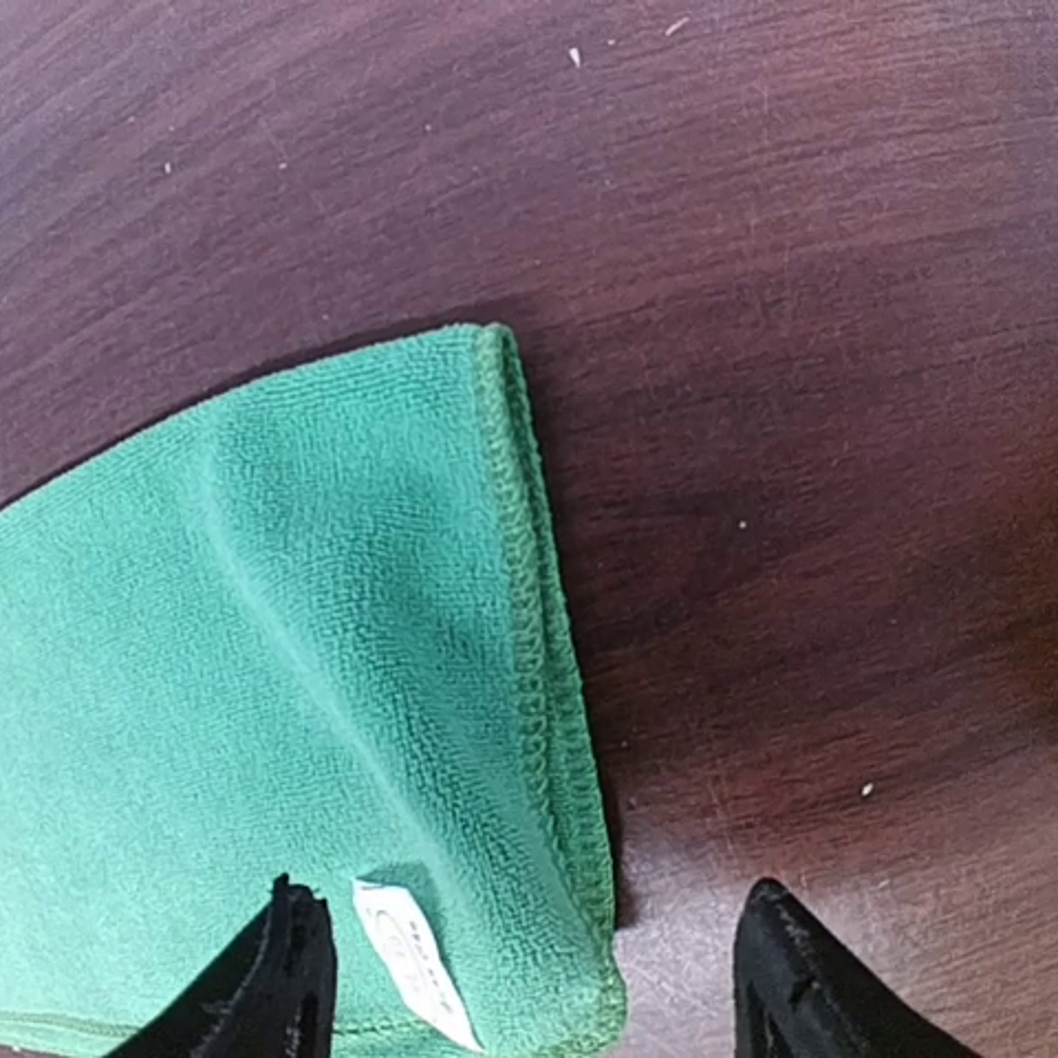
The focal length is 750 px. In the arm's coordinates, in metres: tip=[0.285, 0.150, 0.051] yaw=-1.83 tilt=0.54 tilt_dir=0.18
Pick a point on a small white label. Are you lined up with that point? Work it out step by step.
Small white label: at (397, 926)
Spot straight below the gripper: (577, 842)
Offset right in the image ≈ -0.032 m
Offset up in the image ≈ -0.018 m
Image right, in the arm's axes = (cos(yaw), sin(yaw)) = (cos(-1.83), sin(-1.83)) = (-0.256, -0.967)
Image up, in the arm's axes = (-sin(yaw), cos(yaw)) = (0.967, -0.256)
Move = offset right * image right + offset up * image up = -0.032 * (-0.256, -0.967) + (-0.018) * (0.967, -0.256) = (-0.009, 0.036) m
New position = tip + move = (0.285, 0.150) + (-0.009, 0.036) = (0.276, 0.186) m
Distance to move = sqrt((-0.009)^2 + 0.036^2) = 0.037 m
Lined up (within 0.02 m)? 0.037 >= 0.02, so no
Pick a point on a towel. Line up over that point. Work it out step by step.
Towel: at (258, 649)
Spot straight below the gripper: (577, 842)
Offset right in the image ≈ -0.064 m
Offset up in the image ≈ 0.035 m
Image right, in the arm's axes = (cos(yaw), sin(yaw)) = (cos(-1.83), sin(-1.83)) = (-0.256, -0.967)
Image up, in the arm's axes = (-sin(yaw), cos(yaw)) = (0.967, -0.256)
Move = offset right * image right + offset up * image up = -0.064 * (-0.256, -0.967) + 0.035 * (0.967, -0.256) = (0.050, 0.053) m
New position = tip + move = (0.285, 0.150) + (0.050, 0.053) = (0.335, 0.203) m
Distance to move = sqrt(0.050^2 + 0.053^2) = 0.073 m
Lined up to begin with (within 0.02 m)? 0.073 >= 0.02, so no
